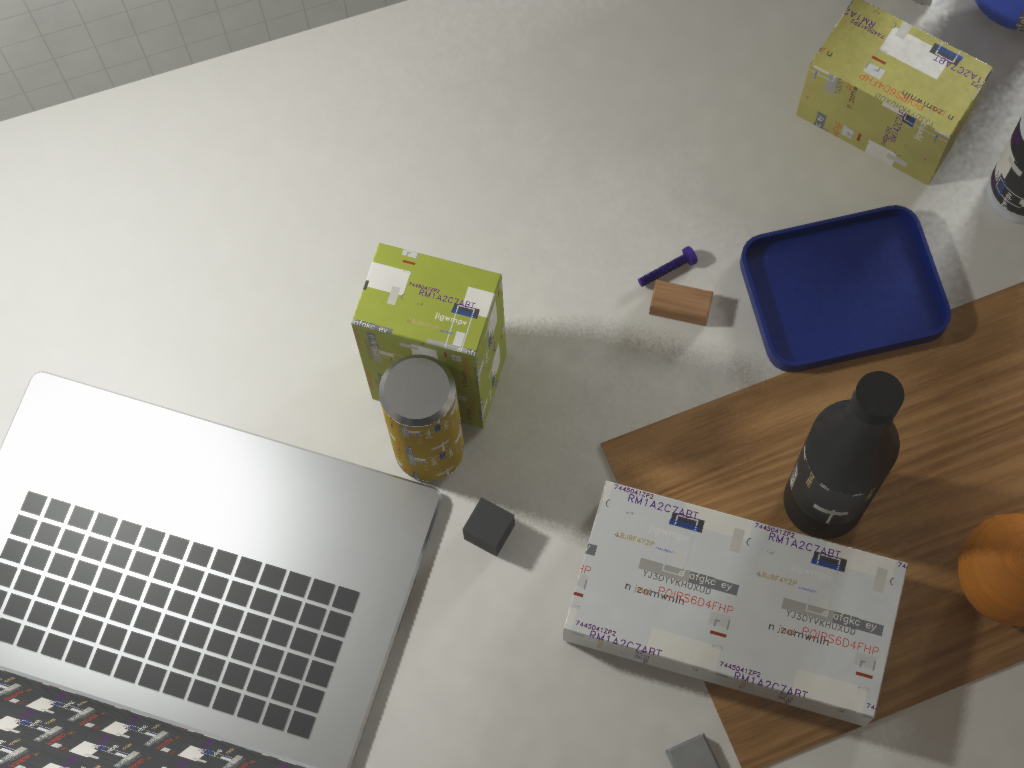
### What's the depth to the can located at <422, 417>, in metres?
1.16 m

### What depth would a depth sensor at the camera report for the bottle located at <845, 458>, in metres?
1.12 m

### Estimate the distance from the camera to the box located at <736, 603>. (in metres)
1.21 m

